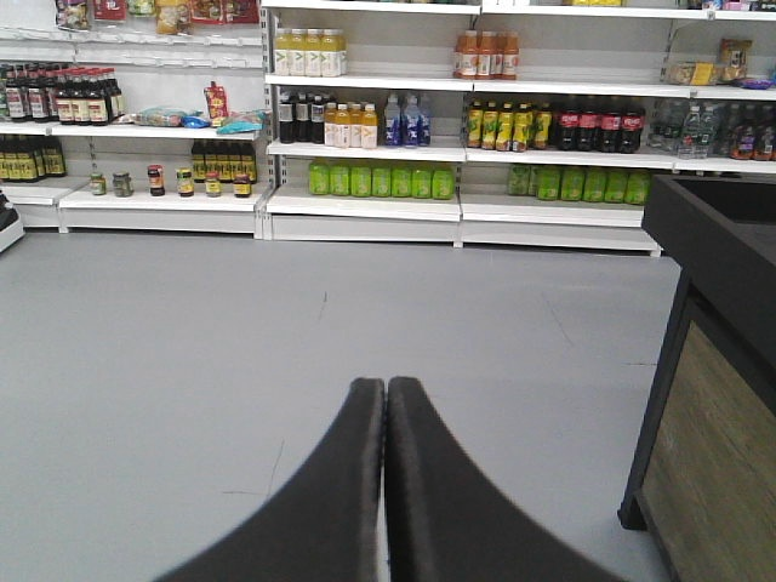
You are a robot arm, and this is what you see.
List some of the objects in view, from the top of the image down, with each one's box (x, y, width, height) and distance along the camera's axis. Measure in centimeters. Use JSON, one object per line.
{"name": "white store shelf", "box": [264, 74, 210, 18], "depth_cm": 262.1}
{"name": "white store shelf", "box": [267, 137, 200, 25], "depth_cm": 276.0}
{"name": "teal snack bag", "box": [309, 160, 21, 35], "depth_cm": 288.4}
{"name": "teal snack bag", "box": [330, 164, 20, 32], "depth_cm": 288.0}
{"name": "small glass jar", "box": [148, 165, 17, 31], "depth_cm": 281.8}
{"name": "teal snack bag", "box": [350, 166, 22, 32], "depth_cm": 287.7}
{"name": "teal snack bag", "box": [371, 166, 21, 32], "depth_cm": 288.3}
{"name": "teal snack bag", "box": [560, 166, 24, 35], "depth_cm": 289.1}
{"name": "small glass jar", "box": [177, 167, 17, 31], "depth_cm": 283.4}
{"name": "teal snack bag", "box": [411, 167, 21, 32], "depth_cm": 290.1}
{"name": "teal snack bag", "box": [392, 167, 19, 31], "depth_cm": 288.4}
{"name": "teal snack bag", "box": [582, 167, 25, 35], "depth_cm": 288.5}
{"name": "teal snack bag", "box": [432, 169, 23, 31], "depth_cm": 287.9}
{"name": "teal snack bag", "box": [604, 170, 24, 34], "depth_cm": 288.3}
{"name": "small glass jar", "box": [205, 172, 17, 26], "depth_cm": 286.3}
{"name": "small glass jar", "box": [113, 172, 20, 26], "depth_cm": 283.3}
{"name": "small glass jar", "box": [90, 172, 17, 23], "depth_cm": 286.8}
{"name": "small glass jar", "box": [233, 173, 19, 25], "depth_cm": 286.4}
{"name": "black checkout counter", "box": [618, 176, 158, 406], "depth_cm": 98.6}

